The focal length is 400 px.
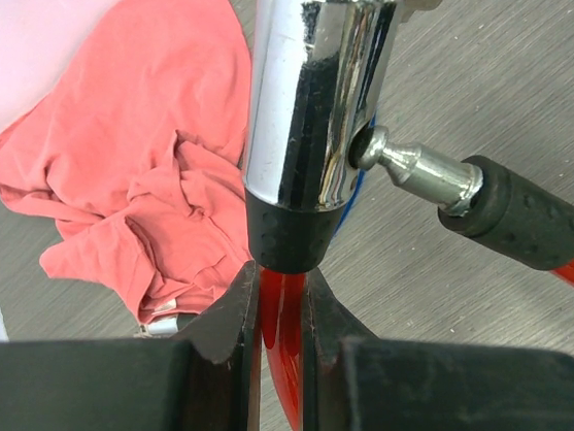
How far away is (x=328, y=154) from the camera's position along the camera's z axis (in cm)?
8.6

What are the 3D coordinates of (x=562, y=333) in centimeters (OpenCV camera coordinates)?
(20.5, 8.8, 29.7)

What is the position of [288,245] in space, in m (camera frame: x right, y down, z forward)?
(0.000, 0.008, 0.100)

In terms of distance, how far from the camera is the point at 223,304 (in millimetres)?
100

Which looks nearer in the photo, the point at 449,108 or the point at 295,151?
the point at 295,151

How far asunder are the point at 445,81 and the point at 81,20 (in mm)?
467

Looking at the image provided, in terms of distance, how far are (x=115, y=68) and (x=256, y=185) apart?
523 millimetres

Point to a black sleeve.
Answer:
[515, 213]

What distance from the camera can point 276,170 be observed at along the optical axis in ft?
0.290

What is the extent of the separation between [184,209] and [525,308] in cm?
31.6

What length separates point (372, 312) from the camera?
357mm

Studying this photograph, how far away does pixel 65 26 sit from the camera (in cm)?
53.0

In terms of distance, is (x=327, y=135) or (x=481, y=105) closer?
(x=327, y=135)

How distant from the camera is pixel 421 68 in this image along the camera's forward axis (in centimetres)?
37.8

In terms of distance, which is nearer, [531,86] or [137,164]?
[531,86]

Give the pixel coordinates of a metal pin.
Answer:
[412, 166]

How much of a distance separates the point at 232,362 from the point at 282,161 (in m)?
0.044

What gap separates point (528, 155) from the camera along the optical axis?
0.328 m

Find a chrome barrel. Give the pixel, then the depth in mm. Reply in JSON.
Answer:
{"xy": [318, 101], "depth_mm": 79}

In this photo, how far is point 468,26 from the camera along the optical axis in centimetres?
36.7
